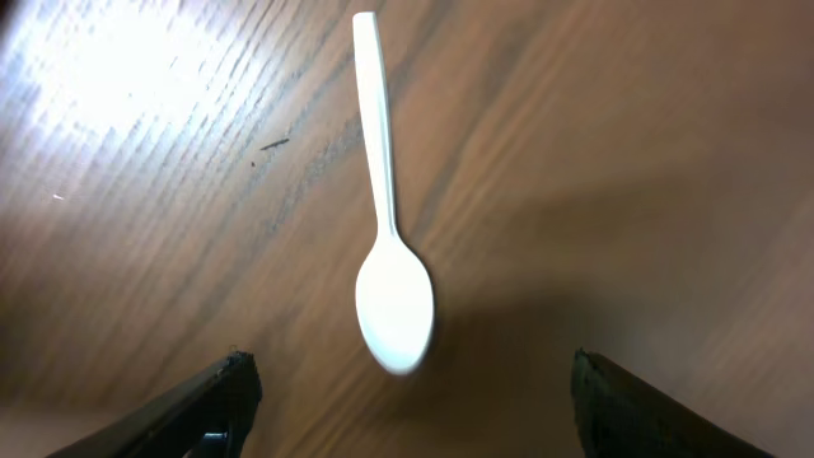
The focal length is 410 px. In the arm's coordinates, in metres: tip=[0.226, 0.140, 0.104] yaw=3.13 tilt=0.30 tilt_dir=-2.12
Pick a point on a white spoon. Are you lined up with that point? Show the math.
White spoon: at (394, 288)
Spot straight below the gripper: (372, 255)
Error right in the picture ≈ 0.010 m
Error up in the picture ≈ -0.016 m
Picture right, in the arm's axes = (cos(yaw), sin(yaw)) = (cos(3.13), sin(3.13)) = (-1.000, 0.012)
Picture up, in the arm's axes = (-sin(yaw), cos(yaw)) = (-0.012, -1.000)
Move = error right × picture right + error up × picture up = 0.010 × (-1.000, 0.012) + (-0.016) × (-0.012, -1.000) = (-0.010, 0.016) m
Goal = tip + move = (0.226, 0.140) + (-0.010, 0.016) = (0.216, 0.156) m
Length of the move = √((-0.010)² + 0.016²) = 0.019 m
Lined up (within 0.02 m)? 0.019 < 0.02, so yes
